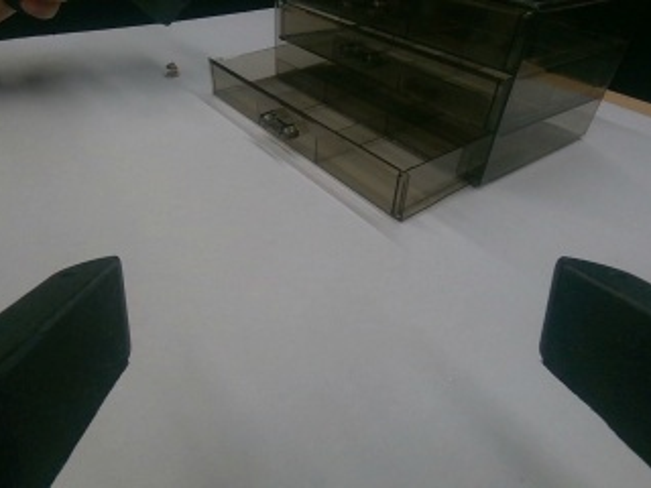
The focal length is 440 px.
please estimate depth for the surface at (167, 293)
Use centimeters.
20.0 cm
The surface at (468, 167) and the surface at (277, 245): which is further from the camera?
the surface at (468, 167)
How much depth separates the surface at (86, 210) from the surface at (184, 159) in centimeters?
5.2 cm
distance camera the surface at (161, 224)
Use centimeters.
23.9 cm
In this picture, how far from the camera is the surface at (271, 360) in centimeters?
17.7 cm
